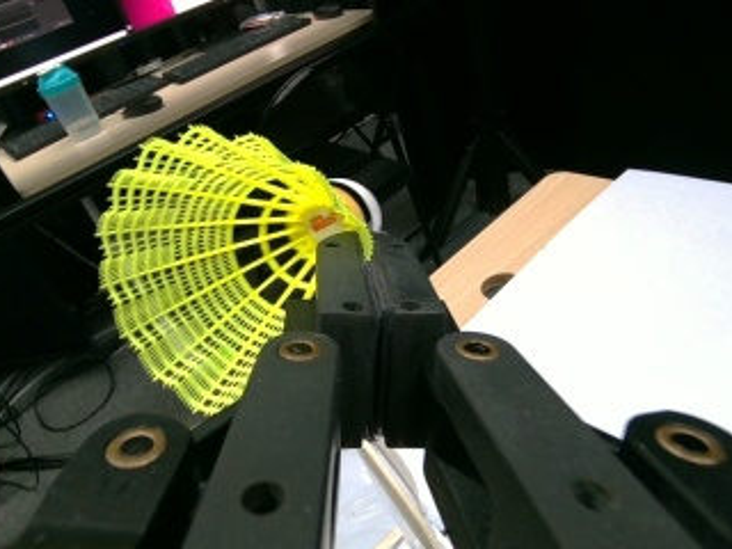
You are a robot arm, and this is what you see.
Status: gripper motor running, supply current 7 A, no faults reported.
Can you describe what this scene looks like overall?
A black gripper is holding a bright yellow shuttlecock by its skirt in a dim room. On the right is a wooden tabletop with a white surface on it. In the background there is a desk with keyboards, a screen and a bottle with a teal lid.
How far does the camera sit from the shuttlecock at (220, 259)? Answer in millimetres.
approximately 159 mm
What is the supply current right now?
The supply current is 7 A.
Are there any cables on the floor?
Yes, there are dark cables on the floor.
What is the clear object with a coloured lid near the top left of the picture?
A bottle
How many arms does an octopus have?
An octopus has eight arms.
